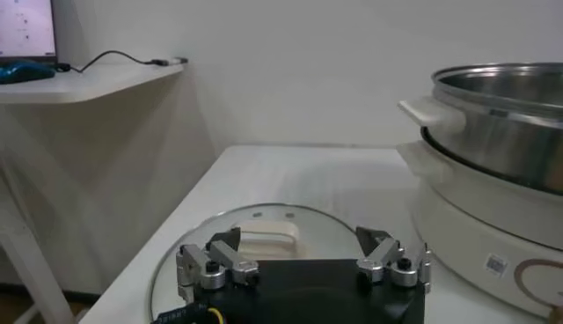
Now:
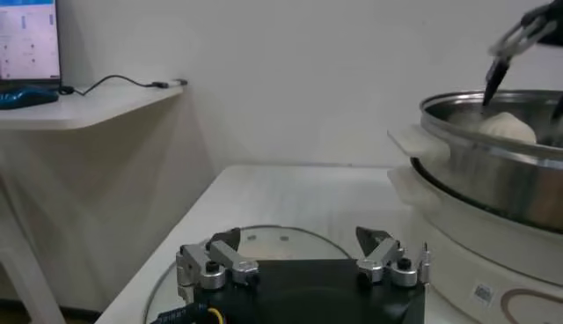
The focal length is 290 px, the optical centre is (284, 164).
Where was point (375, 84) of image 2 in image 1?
[380, 62]
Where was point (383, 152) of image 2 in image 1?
[387, 133]
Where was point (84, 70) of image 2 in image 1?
[81, 50]
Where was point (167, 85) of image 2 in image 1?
[167, 63]
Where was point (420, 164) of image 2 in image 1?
[430, 136]
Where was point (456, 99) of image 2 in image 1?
[469, 73]
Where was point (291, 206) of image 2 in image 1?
[295, 185]
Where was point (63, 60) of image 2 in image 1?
[59, 38]
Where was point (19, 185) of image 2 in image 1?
[17, 168]
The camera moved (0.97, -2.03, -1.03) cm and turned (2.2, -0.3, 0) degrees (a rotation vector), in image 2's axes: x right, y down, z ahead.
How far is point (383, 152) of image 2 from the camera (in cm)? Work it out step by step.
In image 1: (387, 133)
Lens distortion: small
Without the rotation = (387, 133) rotated by (-2.2, 0.3, 0) degrees = (388, 144)
Disparity in y = 144 - 152 = -8 px, too small to triangulate
Depth: about 71.0 cm
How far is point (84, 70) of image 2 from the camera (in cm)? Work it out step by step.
In image 1: (81, 50)
Lens distortion: small
Without the rotation = (81, 50) rotated by (-2.2, 0.3, 0) degrees = (86, 63)
Disparity in y = 63 - 70 = -7 px, too small to triangulate
Depth: about 76.1 cm
